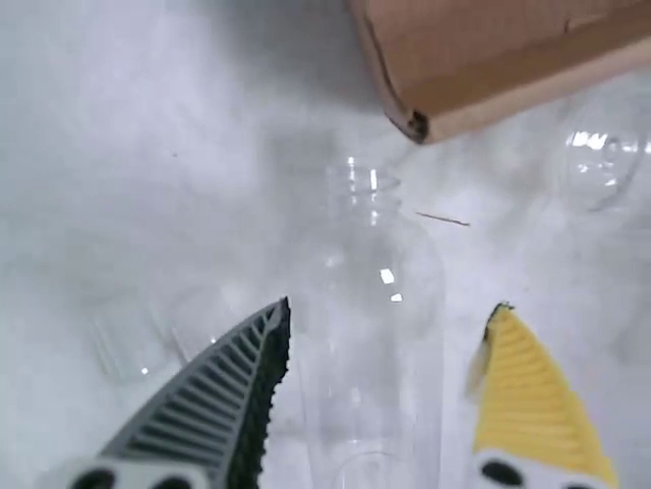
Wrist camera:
For this image, determine the depth of the uncapped bottle @ (370, 336).
I'd say 14.9 centimetres.
distance camera the spot at (226, 266)
14.8 centimetres, roughly.
Determine whether the spot at (145, 351) or the spot at (428, 141) is closer to the camera.
The closer one is the spot at (428, 141).
Guess how far the spot at (407, 165) is from the lens.
Close to 13.8 centimetres.
What depth does the camera see the spot at (95, 420) at?
It's 16.5 centimetres away.
